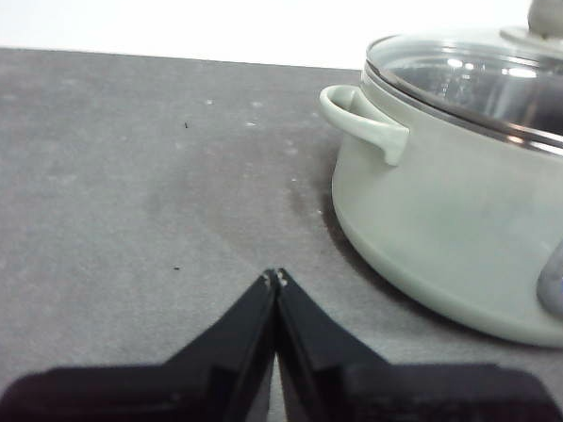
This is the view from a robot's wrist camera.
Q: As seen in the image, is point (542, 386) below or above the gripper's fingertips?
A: Below
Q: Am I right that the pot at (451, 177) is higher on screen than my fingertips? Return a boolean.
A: True
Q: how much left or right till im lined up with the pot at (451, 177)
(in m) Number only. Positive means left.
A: -0.094
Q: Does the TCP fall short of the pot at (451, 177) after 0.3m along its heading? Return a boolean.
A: False
